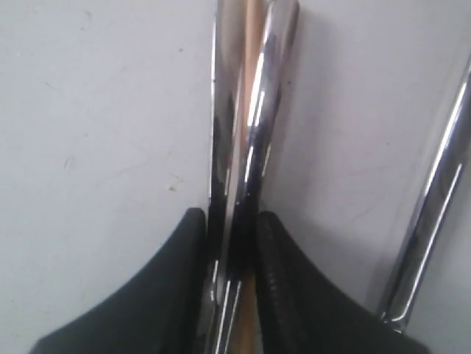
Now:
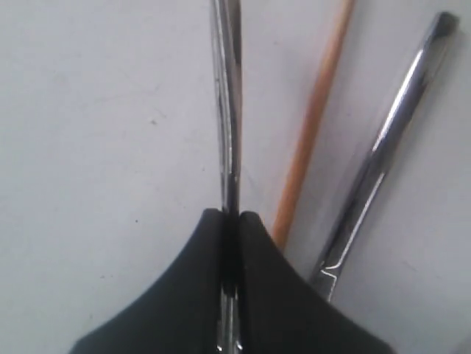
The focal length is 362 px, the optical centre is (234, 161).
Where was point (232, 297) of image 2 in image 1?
on the gripper
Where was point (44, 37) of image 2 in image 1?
[16, 105]
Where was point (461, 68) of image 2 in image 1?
out of view
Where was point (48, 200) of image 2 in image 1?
[52, 287]
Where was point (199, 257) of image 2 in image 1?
on the gripper
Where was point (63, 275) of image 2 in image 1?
out of view
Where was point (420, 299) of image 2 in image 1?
out of view
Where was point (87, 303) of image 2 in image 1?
out of view
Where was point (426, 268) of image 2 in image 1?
out of view
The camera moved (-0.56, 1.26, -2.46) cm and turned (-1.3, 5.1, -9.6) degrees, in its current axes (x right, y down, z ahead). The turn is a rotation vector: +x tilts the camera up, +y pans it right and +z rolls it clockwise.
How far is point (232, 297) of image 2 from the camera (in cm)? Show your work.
Same point in image 1: it moves with the camera, so can't triangulate
Estimated depth ≈ 10.1 cm
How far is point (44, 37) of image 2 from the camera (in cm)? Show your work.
Same point in image 1: (16, 105)
Lens distortion: small
Corrected for the turn = (16, 105) rotated by (1.3, -5.1, 9.6) degrees = (-17, 52)
Parallax in x = -17 − 44 = -61 px
Pixels from centre = -17 − 234 = -251 px
Depth = (focal length × move right − pixels from centre × move ahead) / parallax = (362 × (-0.56) − (-251) × (-2.46)) / (-61) = (-202.72 − 617.46) / (-61) = -820.18 / (-61) = 13.4 cm
